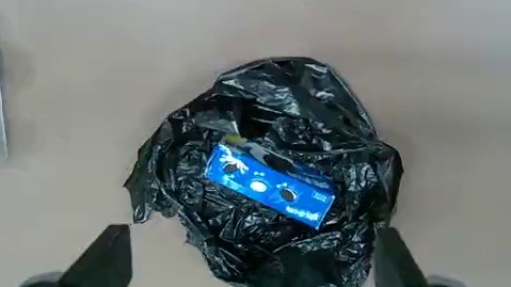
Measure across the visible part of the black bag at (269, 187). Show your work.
Real span ≈ 33.7 cm
Opposite edges: (213, 272), (342, 81)
Span in pixels = √((342 - 213)² + (272 - 81)²) = 230 px
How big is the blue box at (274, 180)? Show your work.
Real span ≈ 17.7 cm
Opposite edges: (212, 152), (330, 206)
Span in pixels = √((330 - 212)² + (206 - 152)²) = 130 px
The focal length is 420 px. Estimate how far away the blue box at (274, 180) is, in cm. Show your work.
Distance from the camera = focal length · real span / span in pixels = 420 · 17.7 / 130 = 57.2 cm
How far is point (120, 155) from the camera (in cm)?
63.1
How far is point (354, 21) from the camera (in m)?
0.574
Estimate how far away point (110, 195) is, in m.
0.647
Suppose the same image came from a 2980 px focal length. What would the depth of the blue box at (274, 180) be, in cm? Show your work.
Distance from the camera = focal length · real span / span in pixels = 2980 · 17.7 / 130 = 405.7 cm
